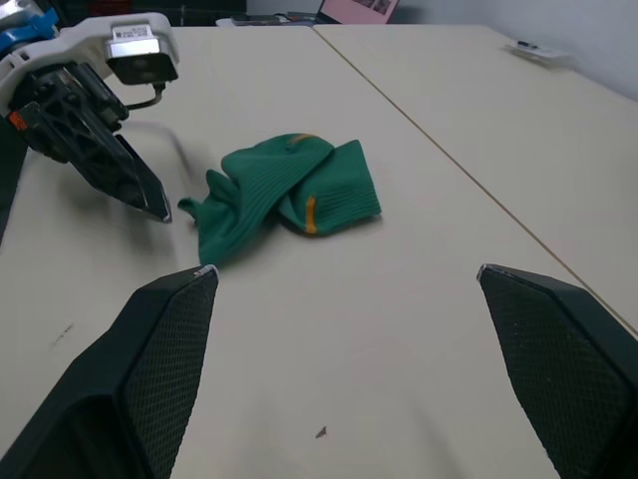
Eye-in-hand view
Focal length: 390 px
Input: Check which of the green socks near column 284, row 190 and the surface at column 518, row 304 is farther from the camera.
Output: The green socks near column 284, row 190
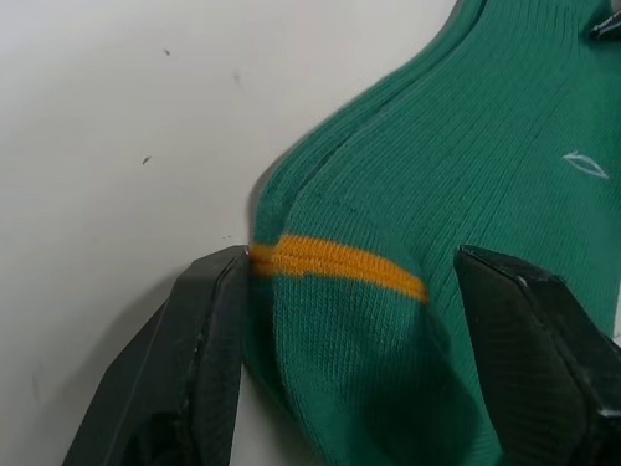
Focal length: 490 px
Input: Check which of the surface at column 411, row 402 and the green sock near column 472, row 203 is farther from the camera.
Output: The green sock near column 472, row 203
